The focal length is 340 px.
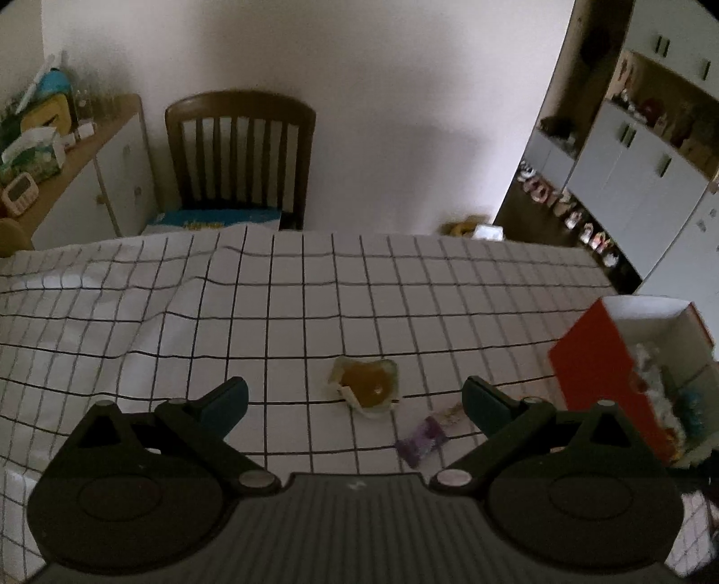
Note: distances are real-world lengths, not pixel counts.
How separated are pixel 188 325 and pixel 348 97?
2.685 ft

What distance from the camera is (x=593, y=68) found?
5.607ft

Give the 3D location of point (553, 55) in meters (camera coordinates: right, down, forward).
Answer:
(0.648, -0.803, 0.739)

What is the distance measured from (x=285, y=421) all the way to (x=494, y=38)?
1.091 metres

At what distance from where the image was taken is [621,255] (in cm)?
173.1

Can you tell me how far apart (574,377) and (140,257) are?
54.4cm

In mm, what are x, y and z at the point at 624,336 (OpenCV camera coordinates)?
(379, 53, 360)

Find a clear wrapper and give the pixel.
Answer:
(366, 386)

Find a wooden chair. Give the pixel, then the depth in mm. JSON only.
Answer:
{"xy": [237, 152], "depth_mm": 888}

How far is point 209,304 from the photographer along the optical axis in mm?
341

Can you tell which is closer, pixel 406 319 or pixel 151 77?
pixel 406 319

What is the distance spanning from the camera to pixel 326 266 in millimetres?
402

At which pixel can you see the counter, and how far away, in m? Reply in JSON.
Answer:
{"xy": [279, 306], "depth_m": 0.355}

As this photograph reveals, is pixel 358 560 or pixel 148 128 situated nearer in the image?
pixel 358 560

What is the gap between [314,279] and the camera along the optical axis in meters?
0.385

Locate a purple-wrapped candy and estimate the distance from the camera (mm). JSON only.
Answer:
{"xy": [422, 440], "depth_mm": 270}

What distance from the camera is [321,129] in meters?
0.915

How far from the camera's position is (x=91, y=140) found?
54.4 cm

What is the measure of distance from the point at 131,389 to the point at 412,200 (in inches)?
43.19

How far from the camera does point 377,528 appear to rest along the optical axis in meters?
0.046

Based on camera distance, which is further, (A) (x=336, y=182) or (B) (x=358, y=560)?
(A) (x=336, y=182)
